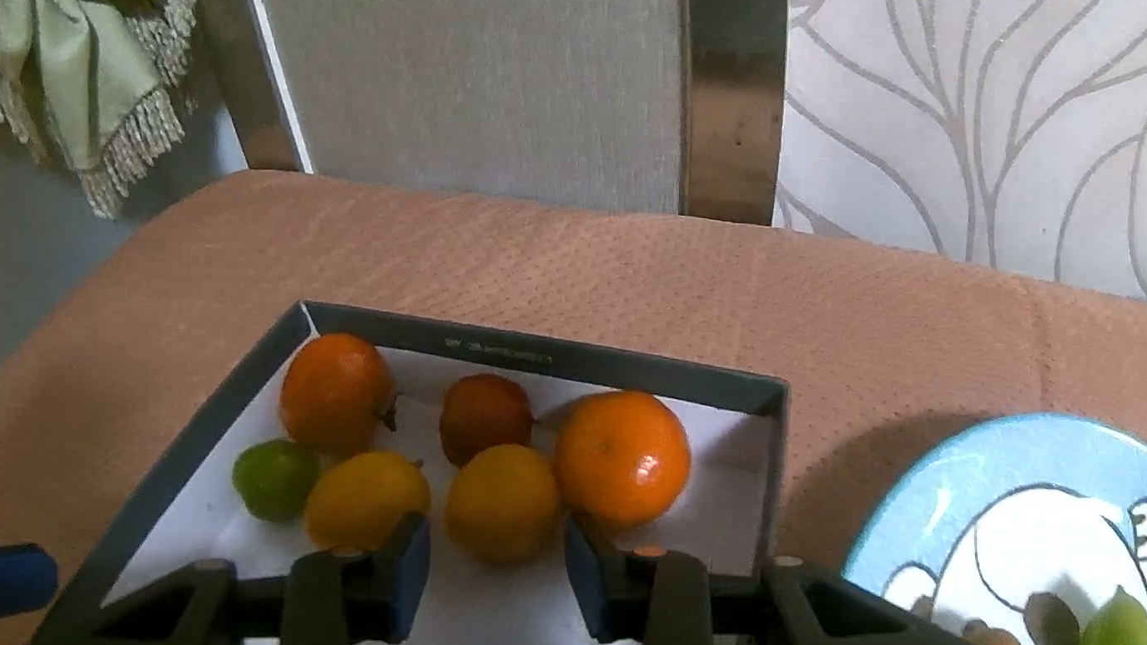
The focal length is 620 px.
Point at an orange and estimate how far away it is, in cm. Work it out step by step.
Location: (621, 446)
Edge pixels: (564, 422), (679, 493)
Size in pixels = √((679 - 564)² + (493 - 422)²) = 135 px
Physical size ≈ 3.9 cm
Distance = focal length · physical size / size in pixels = 620 · 3.9 / 135 = 17.9 cm
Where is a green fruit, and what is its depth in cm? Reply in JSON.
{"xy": [274, 477], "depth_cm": 19.2}
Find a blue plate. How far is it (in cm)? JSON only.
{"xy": [1020, 507], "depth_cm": 14.5}
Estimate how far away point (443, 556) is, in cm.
18.4
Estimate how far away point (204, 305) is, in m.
0.312
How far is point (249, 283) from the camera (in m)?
0.321
